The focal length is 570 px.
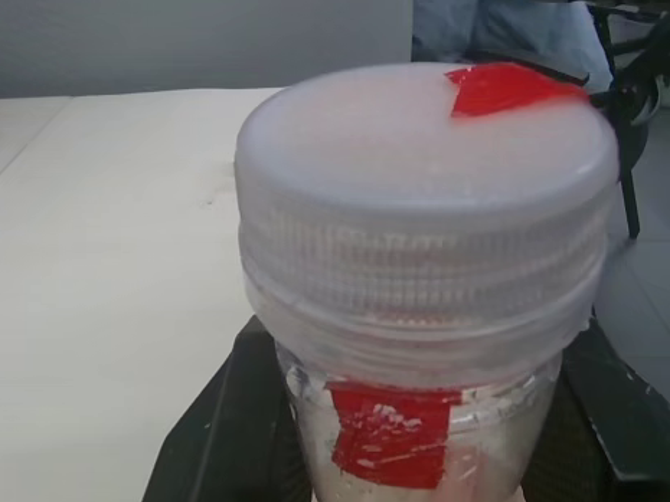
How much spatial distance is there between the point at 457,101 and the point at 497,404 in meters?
0.033

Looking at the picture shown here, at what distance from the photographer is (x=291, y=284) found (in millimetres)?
55

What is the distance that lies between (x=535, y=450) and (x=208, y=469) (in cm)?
3.9

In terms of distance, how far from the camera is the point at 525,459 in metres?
0.068

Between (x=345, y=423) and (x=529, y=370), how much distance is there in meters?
0.020

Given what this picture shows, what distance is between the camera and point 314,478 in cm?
6.9

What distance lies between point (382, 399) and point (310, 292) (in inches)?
0.52

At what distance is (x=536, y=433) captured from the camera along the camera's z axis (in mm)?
66

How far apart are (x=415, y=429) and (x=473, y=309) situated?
1.5 cm

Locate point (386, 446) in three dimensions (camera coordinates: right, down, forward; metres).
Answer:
(0.005, 0.020, 0.059)

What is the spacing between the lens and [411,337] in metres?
0.053

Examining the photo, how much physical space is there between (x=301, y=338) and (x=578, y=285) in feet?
0.092

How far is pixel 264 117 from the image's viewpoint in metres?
0.063

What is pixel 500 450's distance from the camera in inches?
2.45

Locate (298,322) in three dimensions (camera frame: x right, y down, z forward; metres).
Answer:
(-0.004, 0.007, 0.057)

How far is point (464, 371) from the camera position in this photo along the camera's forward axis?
0.055m

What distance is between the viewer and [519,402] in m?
0.059

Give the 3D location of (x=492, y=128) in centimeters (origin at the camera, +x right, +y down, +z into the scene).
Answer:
(1.6, -1.3, 5.8)
